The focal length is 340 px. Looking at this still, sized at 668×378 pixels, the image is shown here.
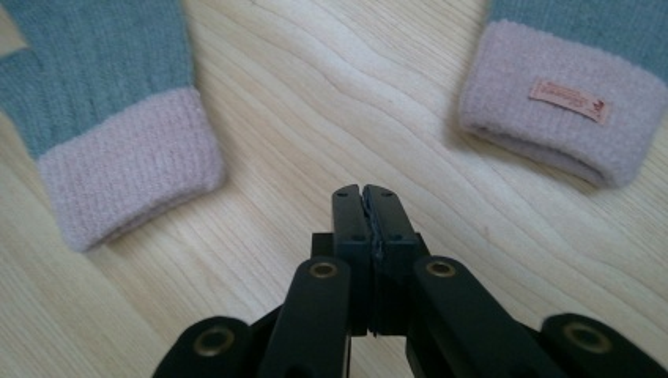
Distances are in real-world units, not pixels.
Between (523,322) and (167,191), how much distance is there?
0.166 meters

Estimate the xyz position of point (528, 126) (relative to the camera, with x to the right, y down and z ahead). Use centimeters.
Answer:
(8.1, -2.6, 14.1)

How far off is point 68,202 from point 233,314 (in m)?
0.090

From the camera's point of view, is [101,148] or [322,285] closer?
[322,285]

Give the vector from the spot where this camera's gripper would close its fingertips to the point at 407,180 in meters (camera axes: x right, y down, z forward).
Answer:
(0.026, -0.013, 0.049)

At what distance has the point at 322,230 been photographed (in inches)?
6.31

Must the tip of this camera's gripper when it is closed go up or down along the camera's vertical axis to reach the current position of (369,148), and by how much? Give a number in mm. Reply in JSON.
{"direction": "up", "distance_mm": 28}

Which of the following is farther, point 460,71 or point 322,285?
point 460,71

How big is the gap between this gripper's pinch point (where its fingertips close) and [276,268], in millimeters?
65

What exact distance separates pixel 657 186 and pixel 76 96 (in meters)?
0.278

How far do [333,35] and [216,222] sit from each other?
0.362ft

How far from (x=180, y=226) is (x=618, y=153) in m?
0.194

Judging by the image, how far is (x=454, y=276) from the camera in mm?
70

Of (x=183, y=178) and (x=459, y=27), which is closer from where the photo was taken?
(x=183, y=178)

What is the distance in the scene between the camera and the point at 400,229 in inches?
3.23

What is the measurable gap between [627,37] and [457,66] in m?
0.070

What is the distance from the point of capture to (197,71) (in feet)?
0.576

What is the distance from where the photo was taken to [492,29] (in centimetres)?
15.2

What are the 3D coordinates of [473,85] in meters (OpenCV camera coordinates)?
(0.060, -0.045, 0.145)

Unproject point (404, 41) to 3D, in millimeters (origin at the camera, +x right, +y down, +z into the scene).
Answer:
(36, -74, 171)

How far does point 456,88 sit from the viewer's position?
166 millimetres

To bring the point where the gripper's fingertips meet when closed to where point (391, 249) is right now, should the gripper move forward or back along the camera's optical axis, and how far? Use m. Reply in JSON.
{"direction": "back", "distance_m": 0.036}

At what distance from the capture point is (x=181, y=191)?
150 millimetres

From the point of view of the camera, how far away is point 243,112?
6.73 inches

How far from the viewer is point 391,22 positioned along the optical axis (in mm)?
173
